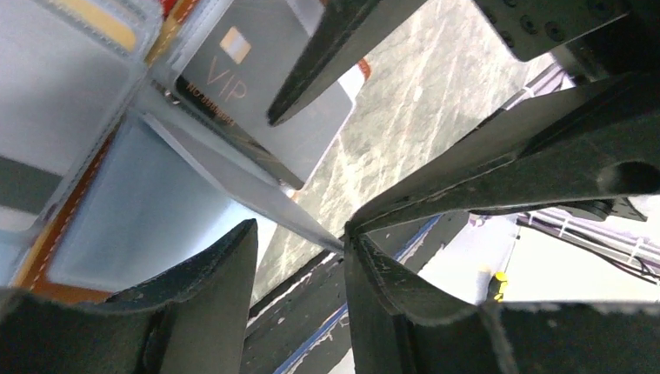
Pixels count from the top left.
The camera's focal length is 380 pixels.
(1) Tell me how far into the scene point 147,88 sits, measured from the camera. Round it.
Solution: 12 cm.
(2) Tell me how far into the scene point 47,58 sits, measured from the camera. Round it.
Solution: 9 cm.
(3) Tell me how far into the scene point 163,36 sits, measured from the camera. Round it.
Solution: 12 cm.
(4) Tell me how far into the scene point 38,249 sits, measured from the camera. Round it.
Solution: 11 cm.
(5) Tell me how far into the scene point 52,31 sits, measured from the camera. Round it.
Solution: 9 cm.
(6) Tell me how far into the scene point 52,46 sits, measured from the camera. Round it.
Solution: 9 cm.
